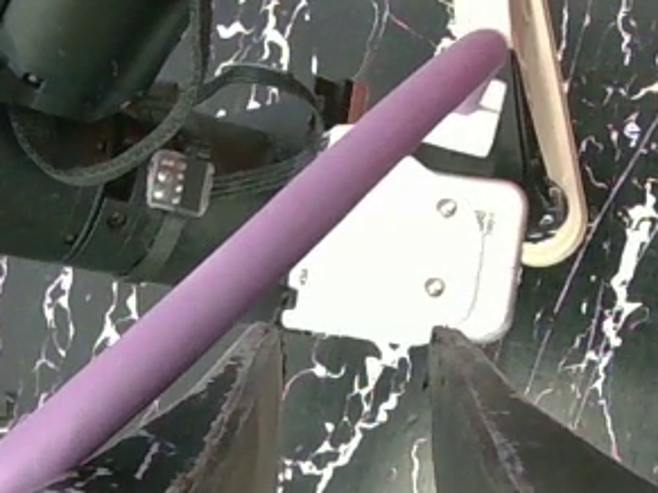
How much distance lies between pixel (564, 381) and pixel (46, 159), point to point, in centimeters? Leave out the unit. 21.4
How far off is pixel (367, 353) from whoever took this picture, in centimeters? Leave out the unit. 39.3
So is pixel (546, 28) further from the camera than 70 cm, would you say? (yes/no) no
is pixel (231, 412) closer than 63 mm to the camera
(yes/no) no
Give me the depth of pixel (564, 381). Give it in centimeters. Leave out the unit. 34.6
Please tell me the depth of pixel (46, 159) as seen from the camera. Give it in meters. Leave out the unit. 0.234
